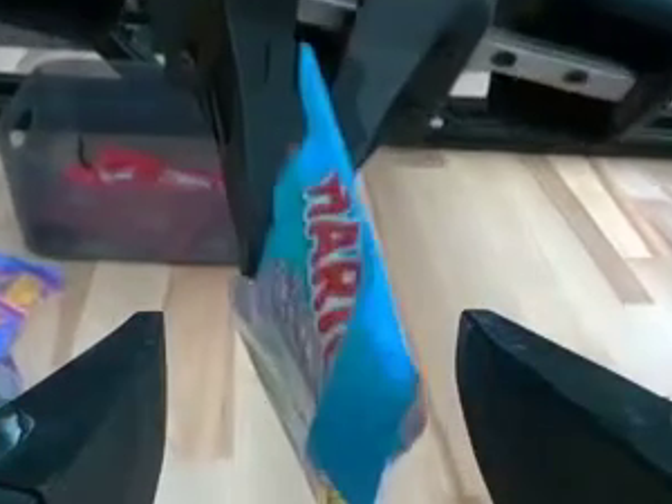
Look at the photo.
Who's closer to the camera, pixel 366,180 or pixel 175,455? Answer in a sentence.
For pixel 366,180 versus pixel 175,455, closer to the camera is pixel 175,455.
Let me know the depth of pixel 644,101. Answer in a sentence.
In camera coordinates, pixel 644,101 has a depth of 7.8 inches.
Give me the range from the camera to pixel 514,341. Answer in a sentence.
Pixel 514,341 has a depth from the camera of 3.8 inches.
